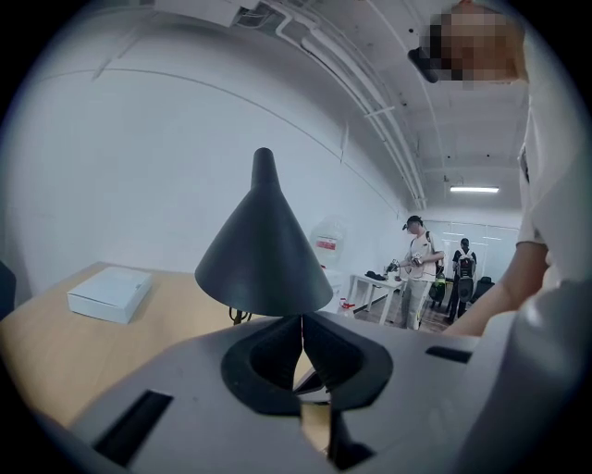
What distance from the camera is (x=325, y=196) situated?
143.1 cm

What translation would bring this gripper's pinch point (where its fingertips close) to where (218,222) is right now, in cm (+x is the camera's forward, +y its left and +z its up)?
(75.5, 54.4, 16.2)

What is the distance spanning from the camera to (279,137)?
1.048 m

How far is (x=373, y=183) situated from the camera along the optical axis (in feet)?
6.872

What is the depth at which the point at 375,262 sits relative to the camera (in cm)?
237.7

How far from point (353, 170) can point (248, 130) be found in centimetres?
142.1

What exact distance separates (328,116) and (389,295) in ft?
7.626

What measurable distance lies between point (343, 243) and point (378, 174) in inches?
73.65

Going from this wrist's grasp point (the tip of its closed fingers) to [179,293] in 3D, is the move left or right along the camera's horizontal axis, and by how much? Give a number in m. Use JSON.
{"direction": "left", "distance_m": 0.547}

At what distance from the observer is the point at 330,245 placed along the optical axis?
1.239m

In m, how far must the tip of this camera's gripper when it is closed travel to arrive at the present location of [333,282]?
1.183

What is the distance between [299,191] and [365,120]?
2134mm

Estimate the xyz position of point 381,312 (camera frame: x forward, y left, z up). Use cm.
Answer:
(228.2, -160.8, -142.8)

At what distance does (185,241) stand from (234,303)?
942 millimetres

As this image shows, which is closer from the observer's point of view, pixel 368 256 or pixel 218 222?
pixel 218 222

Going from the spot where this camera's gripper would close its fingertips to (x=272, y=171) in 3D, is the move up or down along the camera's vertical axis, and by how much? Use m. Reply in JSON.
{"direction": "up", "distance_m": 0.166}

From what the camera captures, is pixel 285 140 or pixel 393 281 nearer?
pixel 285 140

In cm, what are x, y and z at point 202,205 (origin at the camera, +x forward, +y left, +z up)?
(78.7, 62.1, 21.1)

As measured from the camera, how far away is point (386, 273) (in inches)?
74.92

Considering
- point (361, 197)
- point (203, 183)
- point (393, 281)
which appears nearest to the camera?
point (203, 183)

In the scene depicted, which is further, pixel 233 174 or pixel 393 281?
pixel 393 281

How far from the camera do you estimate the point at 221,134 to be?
77.8 cm

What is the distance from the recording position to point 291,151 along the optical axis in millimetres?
1133

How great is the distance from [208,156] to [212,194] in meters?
0.264

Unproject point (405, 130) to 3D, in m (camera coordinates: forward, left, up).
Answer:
(1.929, -2.114, 2.126)

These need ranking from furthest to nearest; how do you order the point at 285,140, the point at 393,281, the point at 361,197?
1. the point at 361,197
2. the point at 393,281
3. the point at 285,140

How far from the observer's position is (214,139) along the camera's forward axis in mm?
756
